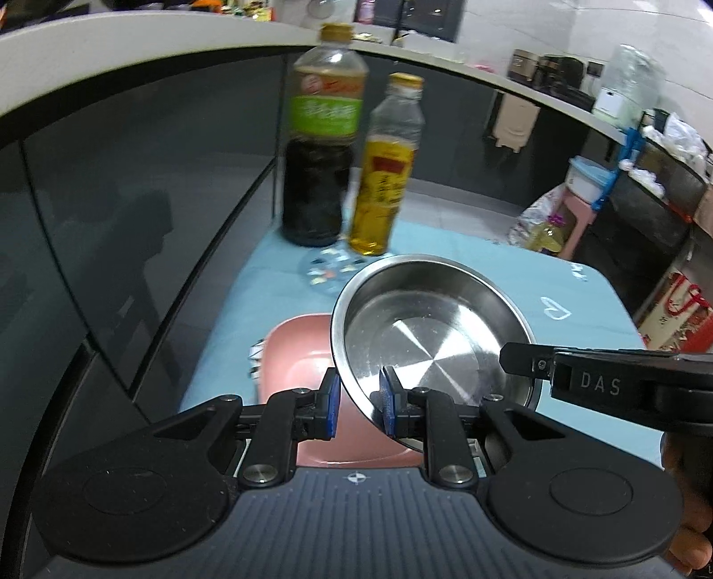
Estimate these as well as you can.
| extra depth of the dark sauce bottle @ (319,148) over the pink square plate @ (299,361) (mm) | 53 |
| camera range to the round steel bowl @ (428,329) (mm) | 201 |
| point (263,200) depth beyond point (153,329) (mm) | 459 |
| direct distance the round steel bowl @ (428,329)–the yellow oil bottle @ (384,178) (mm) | 205 |
